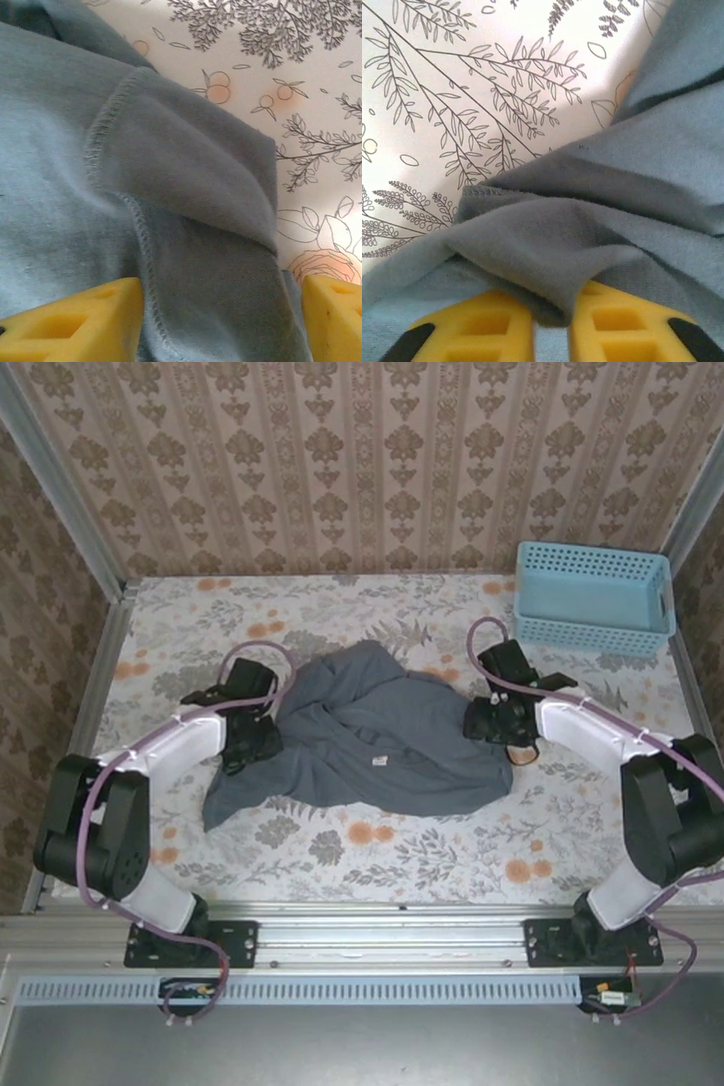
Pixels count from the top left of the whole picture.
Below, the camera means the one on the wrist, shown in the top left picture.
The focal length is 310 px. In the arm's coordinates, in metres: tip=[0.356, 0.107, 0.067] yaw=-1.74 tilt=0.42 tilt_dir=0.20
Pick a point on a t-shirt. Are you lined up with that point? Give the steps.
T-shirt: at (44, 143)
Going straight down, the gripper lands at: (222, 290)
Offset right in the picture ≈ -0.053 m
Offset up in the picture ≈ 0.046 m
Picture right, in the arm's axes = (cos(yaw), sin(yaw)) = (cos(-1.74), sin(-1.74)) = (-0.168, -0.986)
Picture up, in the arm's axes = (-sin(yaw), cos(yaw)) = (0.986, -0.168)
Move = offset right * picture right + offset up * picture up = -0.053 * (-0.168, -0.986) + 0.046 * (0.986, -0.168) = (0.054, 0.045) m
Goal = tip + move = (0.356, 0.107) + (0.054, 0.045) = (0.410, 0.152) m
Length of the move = sqrt(0.054^2 + 0.045^2) = 0.070 m
Lined up (within 0.02 m)? 0.070 >= 0.02, so no
